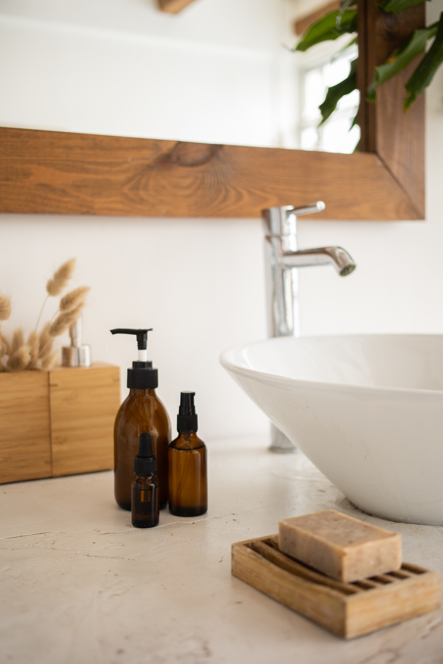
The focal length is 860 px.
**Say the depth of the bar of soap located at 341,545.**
I'd say 0.704 m.

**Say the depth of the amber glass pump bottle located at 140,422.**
I'd say 0.924 m.

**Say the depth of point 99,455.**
I'd say 1.074 m.

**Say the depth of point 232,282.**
I'd say 1.282 m.

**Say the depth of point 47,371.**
I'd say 1.033 m.

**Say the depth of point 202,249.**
I'd say 1.253 m.

